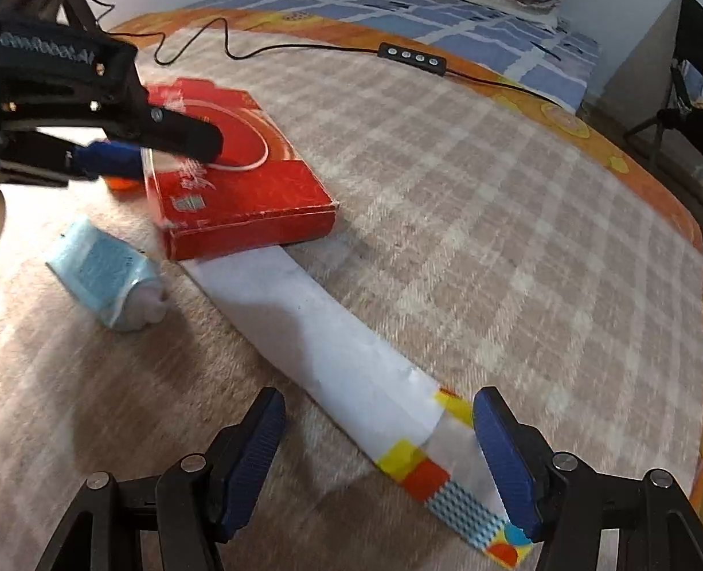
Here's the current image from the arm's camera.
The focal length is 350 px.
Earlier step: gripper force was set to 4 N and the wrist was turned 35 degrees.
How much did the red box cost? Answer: The photo can't tell me what the red box cost.
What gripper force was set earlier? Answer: The gripper force was set to 4 N.
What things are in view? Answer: A red box, a long white strip with a colourful end, a small light blue tube-like item, a black cable with a button controller, and black robot grippers on a checked cloth.
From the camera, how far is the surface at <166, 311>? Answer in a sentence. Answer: From the viewpoint of this photo, the surface at <166, 311> is 13.7 centimetres away.
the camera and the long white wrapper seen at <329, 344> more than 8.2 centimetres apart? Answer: Yes.
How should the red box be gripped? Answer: Gently by its sides, without crushing it.
